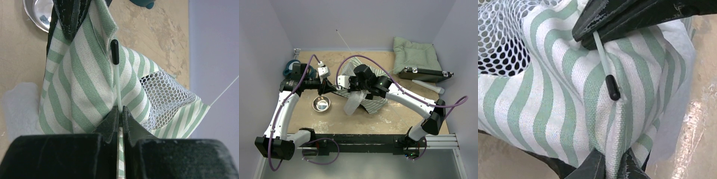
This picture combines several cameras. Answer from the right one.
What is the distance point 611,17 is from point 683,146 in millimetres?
315

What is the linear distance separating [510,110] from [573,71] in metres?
0.055

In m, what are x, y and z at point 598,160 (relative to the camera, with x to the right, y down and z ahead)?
(0.000, 0.030, 0.116)

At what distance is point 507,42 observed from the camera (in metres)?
0.203

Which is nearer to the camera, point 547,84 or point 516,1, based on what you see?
point 547,84

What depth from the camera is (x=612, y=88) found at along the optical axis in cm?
12.0

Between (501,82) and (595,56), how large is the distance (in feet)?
0.228

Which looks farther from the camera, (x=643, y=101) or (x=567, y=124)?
(x=567, y=124)

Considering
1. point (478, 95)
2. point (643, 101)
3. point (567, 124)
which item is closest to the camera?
point (643, 101)

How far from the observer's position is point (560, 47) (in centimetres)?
15.2

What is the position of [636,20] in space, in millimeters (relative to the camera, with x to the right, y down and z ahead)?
(20, -35, 139)

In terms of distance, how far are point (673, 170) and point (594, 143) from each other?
0.993ft

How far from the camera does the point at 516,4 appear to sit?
19.2 centimetres

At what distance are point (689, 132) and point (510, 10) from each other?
32.1 centimetres

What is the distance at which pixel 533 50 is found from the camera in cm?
16.9

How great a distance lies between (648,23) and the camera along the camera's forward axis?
0.139 m

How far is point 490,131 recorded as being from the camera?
7.39 inches

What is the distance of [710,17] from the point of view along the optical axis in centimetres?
50.0

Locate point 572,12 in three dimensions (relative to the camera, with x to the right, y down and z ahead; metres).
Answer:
(-0.016, -0.051, 0.187)

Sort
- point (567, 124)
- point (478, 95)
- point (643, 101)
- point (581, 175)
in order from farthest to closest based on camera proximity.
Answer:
point (478, 95)
point (567, 124)
point (643, 101)
point (581, 175)

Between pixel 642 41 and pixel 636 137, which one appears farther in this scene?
pixel 642 41

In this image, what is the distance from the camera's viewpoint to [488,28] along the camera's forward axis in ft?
0.720

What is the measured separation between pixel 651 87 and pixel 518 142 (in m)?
0.091
